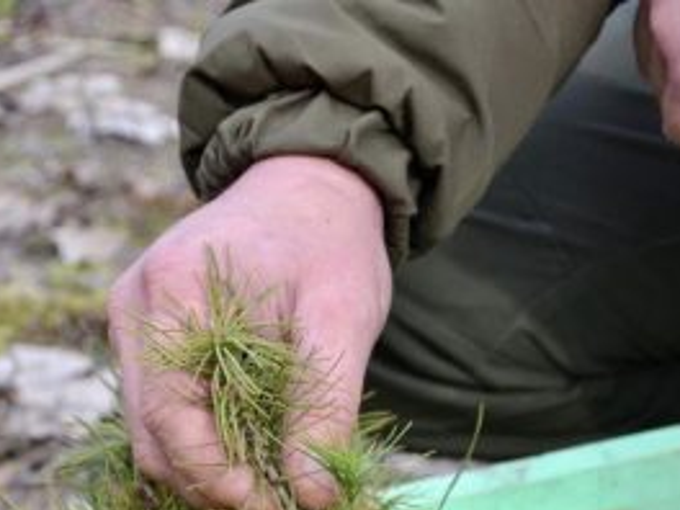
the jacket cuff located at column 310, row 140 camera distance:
103.5 cm
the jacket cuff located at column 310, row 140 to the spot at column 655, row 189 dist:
37.6 cm
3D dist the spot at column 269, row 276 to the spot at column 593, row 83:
46.2 cm
